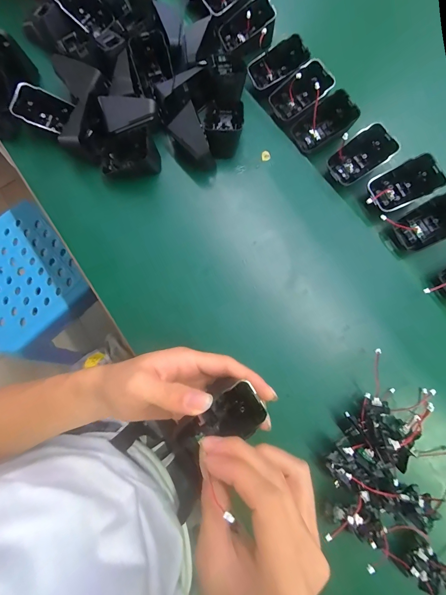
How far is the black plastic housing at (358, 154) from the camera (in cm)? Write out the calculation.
Edge pixels: (331, 181), (389, 133)
True size: about 8.6 cm
Size in the image = sqrt((389 - 331)^2 + (181 - 133)^2) = 75 px
Focal length: about 290 px
Depth = focal length * true size / size in the image = 290 * 8.6 / 75 = 33.3 cm
